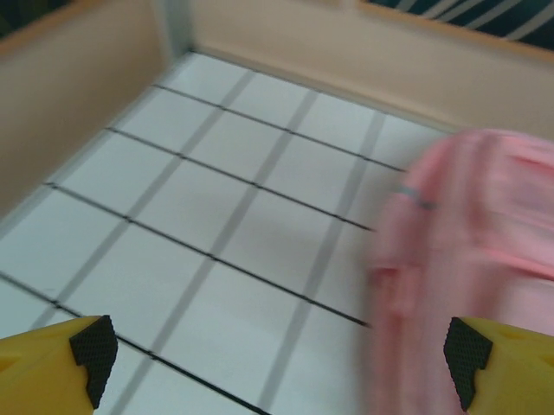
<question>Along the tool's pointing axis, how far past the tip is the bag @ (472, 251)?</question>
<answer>14.2 centimeters</answer>
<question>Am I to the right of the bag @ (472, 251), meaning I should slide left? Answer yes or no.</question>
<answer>no</answer>
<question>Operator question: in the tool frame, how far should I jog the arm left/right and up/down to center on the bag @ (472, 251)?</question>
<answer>right by 14.2 centimeters, then down by 6.6 centimeters</answer>
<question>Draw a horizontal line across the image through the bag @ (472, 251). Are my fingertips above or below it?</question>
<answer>below</answer>
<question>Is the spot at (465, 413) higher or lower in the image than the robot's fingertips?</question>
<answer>lower</answer>
